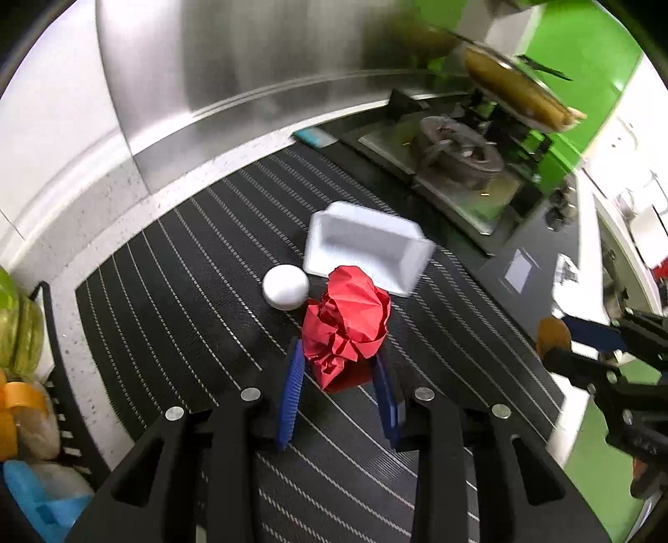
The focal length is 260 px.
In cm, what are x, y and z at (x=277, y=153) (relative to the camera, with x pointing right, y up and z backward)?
(-6.9, 14.9, -26.5)

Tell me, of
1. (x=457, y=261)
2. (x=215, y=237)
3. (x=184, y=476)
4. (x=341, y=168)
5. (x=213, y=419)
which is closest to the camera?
(x=184, y=476)

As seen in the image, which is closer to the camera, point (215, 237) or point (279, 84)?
point (215, 237)

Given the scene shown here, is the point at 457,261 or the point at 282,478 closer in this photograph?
the point at 282,478

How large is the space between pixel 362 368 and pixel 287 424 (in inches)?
2.07

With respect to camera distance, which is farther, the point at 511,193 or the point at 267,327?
the point at 511,193

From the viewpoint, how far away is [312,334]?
0.11m

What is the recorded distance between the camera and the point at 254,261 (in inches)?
7.83

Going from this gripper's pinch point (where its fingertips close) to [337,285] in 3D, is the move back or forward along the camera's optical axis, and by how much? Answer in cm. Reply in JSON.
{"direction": "back", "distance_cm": 2.1}

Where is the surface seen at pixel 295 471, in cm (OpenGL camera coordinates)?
(-2.7, -12.3, -13.3)

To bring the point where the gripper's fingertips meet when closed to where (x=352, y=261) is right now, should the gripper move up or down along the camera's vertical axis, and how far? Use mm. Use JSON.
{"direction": "up", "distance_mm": 51}

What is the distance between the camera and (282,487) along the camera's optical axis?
0.13 m

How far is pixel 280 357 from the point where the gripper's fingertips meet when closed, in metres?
0.06

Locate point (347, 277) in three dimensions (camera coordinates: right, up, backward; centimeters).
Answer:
(0.5, 0.2, -11.2)

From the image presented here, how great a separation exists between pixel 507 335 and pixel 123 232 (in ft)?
1.29

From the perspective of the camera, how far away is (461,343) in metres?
0.19

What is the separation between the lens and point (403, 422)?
0.213ft

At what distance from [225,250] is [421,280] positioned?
167mm

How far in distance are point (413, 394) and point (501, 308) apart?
0.19 metres

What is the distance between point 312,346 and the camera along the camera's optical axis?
0.370 ft

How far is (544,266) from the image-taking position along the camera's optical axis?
245mm

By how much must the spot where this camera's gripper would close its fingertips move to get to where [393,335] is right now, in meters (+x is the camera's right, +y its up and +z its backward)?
(0.042, -0.004, -0.055)

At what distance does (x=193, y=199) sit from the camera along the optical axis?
8.64 inches

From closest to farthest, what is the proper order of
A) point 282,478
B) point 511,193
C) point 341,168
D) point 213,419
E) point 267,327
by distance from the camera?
point 213,419, point 282,478, point 267,327, point 341,168, point 511,193

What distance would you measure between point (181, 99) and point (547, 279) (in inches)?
17.99

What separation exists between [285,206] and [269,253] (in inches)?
2.12

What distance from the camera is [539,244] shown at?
0.26 meters
